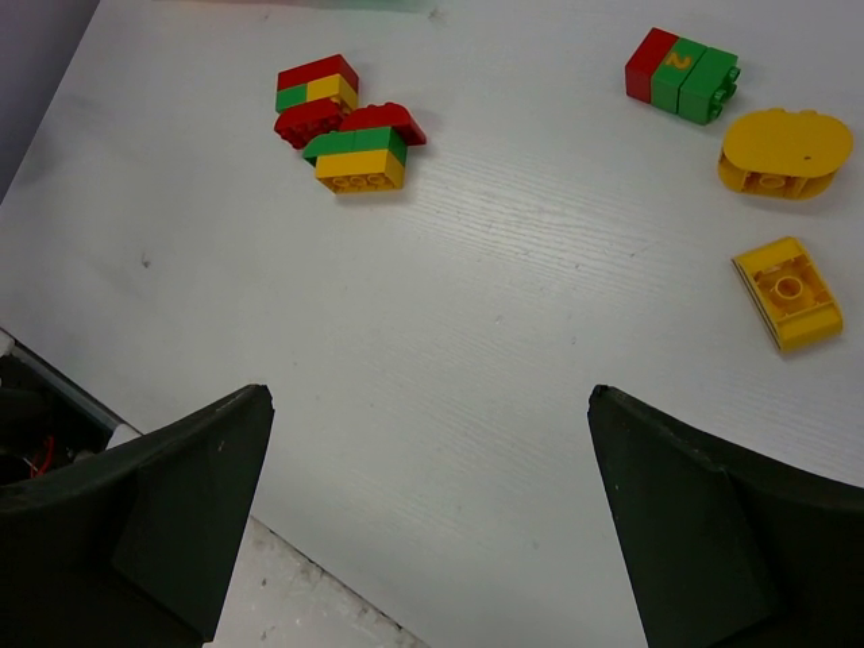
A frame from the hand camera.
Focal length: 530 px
The side of the gripper that the yellow brick at (x=334, y=88) is on is the left.
Looking down the gripper's axis, the fingertips are behind the yellow oval lego at (x=778, y=154) by 18.6 cm.
The forward offset of the yellow brick at (x=334, y=88) from the gripper's fingertips along the approach axis is 34.7 cm.
Relative to my fingers, the yellow oval lego at (x=778, y=154) is on my right.
